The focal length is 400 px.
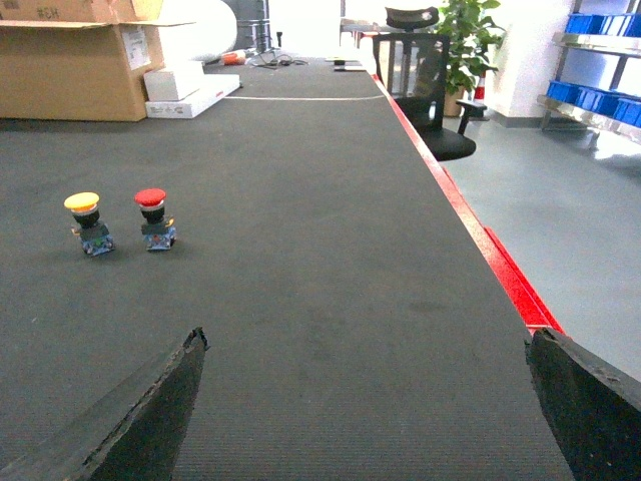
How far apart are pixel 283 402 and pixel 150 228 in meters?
0.309

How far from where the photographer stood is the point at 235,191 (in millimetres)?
729

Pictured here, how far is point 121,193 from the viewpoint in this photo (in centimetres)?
71.5

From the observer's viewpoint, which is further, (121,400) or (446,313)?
(446,313)

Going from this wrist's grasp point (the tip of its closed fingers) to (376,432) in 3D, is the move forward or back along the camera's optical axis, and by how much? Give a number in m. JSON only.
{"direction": "forward", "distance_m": 0.220}

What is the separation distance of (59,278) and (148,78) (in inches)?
33.50

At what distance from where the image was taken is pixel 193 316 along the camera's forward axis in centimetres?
43.2

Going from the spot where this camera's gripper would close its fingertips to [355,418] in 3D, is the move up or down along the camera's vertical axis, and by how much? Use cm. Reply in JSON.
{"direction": "down", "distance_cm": 11.7}

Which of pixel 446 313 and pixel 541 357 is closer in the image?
pixel 541 357

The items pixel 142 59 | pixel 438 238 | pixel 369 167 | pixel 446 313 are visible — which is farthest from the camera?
pixel 142 59

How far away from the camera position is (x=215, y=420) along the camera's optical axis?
328mm

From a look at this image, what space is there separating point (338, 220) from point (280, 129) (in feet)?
1.824

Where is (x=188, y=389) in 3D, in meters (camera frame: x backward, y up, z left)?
(-0.091, -0.032, 0.032)

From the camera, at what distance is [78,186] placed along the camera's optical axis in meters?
0.737

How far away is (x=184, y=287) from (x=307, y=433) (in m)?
0.239

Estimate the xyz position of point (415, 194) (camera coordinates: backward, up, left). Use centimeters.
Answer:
(-73.3, 9.9, -15.9)

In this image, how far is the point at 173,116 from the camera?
3.864ft

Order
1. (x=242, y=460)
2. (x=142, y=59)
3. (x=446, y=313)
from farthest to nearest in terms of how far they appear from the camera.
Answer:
(x=142, y=59) > (x=446, y=313) > (x=242, y=460)

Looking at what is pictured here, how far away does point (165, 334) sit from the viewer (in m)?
0.407

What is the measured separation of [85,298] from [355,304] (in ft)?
1.002

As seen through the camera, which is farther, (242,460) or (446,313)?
(446,313)

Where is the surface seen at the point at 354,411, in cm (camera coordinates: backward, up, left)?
(-33.6, -13.6, -2.2)

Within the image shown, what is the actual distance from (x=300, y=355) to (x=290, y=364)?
0.047ft

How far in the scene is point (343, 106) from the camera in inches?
53.22

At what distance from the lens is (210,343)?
15.67 inches

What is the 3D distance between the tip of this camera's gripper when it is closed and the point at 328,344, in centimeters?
30.6

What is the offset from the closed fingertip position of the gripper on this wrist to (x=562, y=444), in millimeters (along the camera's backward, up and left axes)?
(15, -19, -41)
